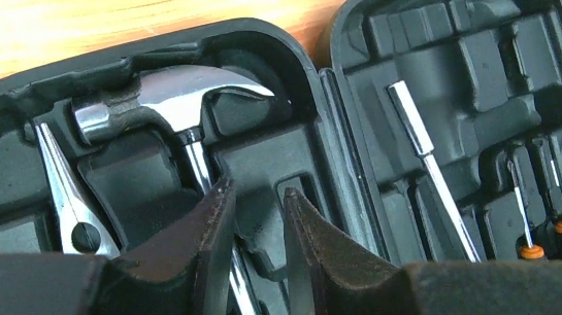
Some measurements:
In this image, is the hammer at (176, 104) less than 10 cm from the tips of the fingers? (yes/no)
Yes
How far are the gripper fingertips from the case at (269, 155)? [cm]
Around 1.9 cm, I'd say.
